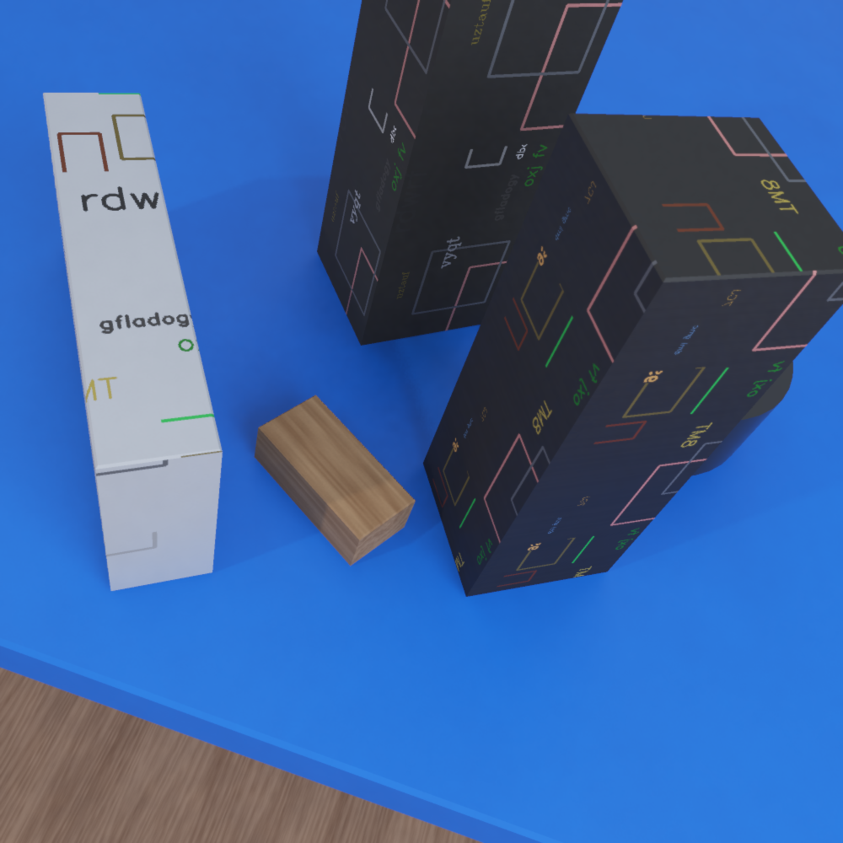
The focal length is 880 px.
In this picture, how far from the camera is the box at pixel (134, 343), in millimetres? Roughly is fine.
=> around 298 mm
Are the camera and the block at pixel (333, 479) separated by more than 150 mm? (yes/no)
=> yes
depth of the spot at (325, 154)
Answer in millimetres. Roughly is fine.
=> around 517 mm
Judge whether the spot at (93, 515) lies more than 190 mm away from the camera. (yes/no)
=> yes
